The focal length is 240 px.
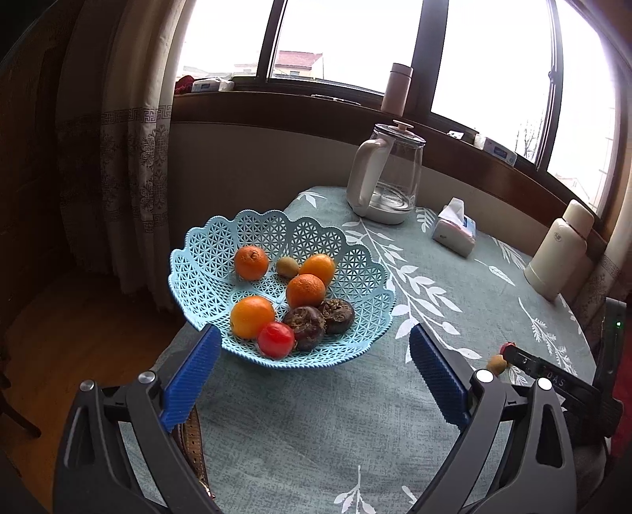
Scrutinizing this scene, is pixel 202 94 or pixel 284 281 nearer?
pixel 284 281

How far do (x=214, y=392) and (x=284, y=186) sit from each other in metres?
0.668

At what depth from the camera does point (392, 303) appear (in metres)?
0.218

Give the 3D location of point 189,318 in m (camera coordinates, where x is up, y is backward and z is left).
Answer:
(-0.040, -0.149, 0.085)

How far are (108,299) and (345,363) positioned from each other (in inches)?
53.18

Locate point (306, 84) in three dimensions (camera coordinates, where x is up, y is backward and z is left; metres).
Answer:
(0.599, -0.676, 0.024)

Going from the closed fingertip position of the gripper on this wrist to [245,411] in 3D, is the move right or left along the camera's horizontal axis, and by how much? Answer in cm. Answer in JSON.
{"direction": "left", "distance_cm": 5.2}

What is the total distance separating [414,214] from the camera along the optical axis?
55.6cm

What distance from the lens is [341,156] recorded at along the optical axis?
25.75 inches

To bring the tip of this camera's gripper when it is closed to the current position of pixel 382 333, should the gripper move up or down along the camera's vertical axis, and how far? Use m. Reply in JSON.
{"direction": "down", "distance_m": 0.025}

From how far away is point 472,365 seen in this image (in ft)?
0.760

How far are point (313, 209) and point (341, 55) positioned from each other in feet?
2.112

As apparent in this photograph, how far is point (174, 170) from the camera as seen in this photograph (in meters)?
0.793

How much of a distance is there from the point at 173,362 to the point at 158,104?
34.03 inches

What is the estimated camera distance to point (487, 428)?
0.042m

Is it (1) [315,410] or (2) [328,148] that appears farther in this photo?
(2) [328,148]

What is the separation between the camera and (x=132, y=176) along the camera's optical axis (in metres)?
0.679

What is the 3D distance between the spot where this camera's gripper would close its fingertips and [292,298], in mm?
107

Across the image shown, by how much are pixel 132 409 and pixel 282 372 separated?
0.157 meters

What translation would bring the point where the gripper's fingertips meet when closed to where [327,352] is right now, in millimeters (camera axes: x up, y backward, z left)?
(-46, -70, -12)

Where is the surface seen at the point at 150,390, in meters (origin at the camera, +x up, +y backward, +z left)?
(-0.043, -0.058, 0.054)

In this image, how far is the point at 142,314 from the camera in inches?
37.58

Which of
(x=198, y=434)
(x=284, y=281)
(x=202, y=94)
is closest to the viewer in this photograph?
(x=198, y=434)

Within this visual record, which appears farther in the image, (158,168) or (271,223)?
(158,168)

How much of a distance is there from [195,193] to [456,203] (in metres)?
0.865

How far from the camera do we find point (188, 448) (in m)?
0.112

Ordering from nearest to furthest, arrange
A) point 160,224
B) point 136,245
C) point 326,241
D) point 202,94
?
point 326,241, point 202,94, point 160,224, point 136,245
